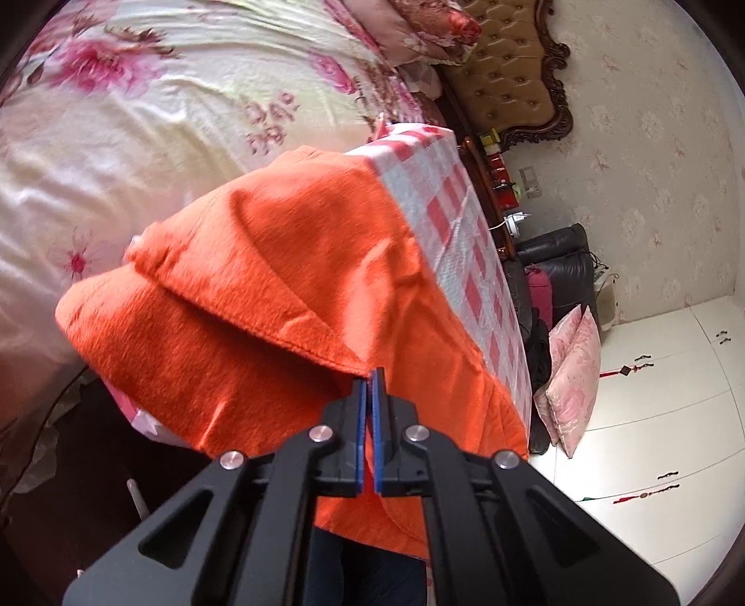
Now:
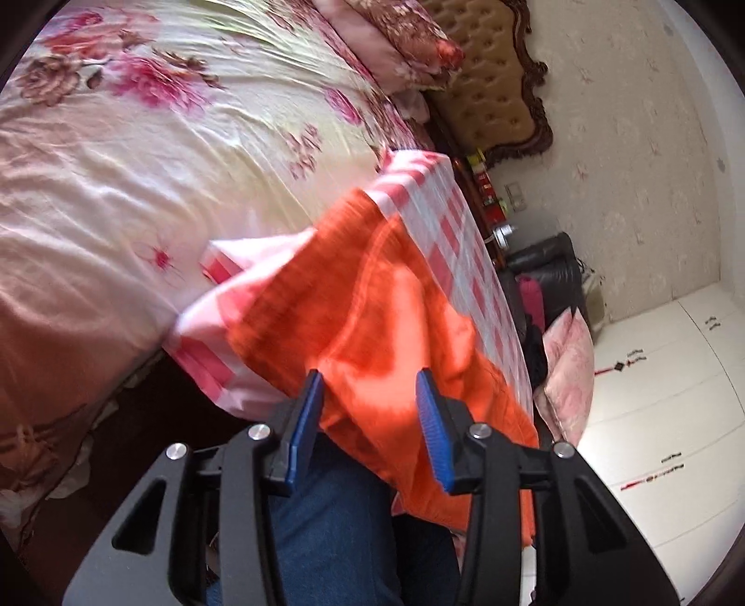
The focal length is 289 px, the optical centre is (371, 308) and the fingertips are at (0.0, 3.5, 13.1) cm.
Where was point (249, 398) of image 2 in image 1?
[161, 424]
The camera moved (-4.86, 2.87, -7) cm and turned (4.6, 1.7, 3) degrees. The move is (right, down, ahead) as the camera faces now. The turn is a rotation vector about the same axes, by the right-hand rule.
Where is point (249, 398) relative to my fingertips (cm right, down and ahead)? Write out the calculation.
In image 1: (161, 424)
Lens distortion: too large to triangulate
Depth by eye ≈ 21.5 cm
Right of the camera ≈ -10.0 cm
Down from the camera ≈ 7.4 cm
Offset = (right, down, depth) - fingertips = (-10.0, 7.4, 21.5) - (0.0, 3.5, 13.1) = (-10.0, 3.9, 8.4) cm
Is that point where the fingertips would close? no
